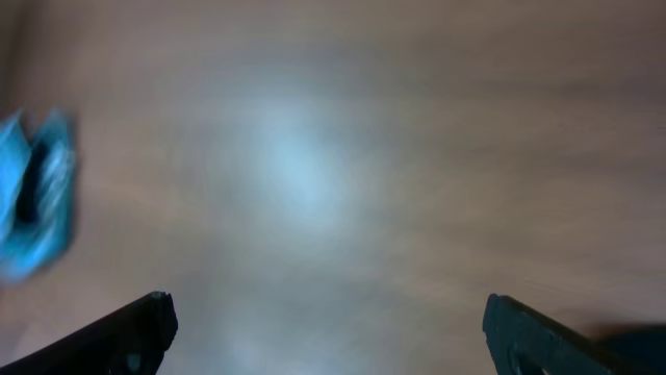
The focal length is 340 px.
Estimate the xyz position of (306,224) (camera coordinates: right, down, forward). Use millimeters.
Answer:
(-21, 34, 301)

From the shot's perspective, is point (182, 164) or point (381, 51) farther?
point (182, 164)

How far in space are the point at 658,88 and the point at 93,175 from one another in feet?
2.015

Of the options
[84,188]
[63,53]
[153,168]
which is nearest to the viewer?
[153,168]

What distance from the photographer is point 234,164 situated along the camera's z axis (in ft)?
1.159

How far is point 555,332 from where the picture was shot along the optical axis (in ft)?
0.226

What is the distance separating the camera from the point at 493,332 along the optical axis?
9.1 centimetres

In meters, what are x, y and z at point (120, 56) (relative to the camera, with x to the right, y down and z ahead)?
(-0.313, -0.194, 0.500)

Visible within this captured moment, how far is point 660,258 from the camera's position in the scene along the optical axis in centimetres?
18.6

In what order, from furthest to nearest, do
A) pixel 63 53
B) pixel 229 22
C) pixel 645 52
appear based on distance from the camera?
1. pixel 63 53
2. pixel 229 22
3. pixel 645 52

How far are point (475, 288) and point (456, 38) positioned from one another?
0.185m

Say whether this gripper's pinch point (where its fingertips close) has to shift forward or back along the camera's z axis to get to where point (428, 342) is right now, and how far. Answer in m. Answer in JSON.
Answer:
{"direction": "forward", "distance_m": 0.143}

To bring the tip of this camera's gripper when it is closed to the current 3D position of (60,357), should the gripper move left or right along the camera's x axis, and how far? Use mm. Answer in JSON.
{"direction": "left", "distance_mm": 46}

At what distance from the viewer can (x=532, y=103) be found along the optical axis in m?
0.227

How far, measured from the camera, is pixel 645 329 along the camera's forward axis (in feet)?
0.605

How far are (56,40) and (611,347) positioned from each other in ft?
2.859

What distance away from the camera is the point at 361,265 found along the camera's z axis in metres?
0.270

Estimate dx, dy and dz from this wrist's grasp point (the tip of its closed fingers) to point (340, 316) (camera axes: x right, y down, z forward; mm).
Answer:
(9, 70, 178)

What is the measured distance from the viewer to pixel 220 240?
1.142ft

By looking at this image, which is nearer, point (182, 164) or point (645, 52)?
point (645, 52)

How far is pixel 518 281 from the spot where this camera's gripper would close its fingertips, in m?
0.175

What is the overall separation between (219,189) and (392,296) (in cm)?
21.2

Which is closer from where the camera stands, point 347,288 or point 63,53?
point 347,288

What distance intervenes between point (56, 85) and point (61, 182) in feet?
0.676

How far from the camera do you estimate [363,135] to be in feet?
0.934

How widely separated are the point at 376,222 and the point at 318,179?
66 millimetres

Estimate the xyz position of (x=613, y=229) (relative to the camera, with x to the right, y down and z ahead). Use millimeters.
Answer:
(167, 25, 197)
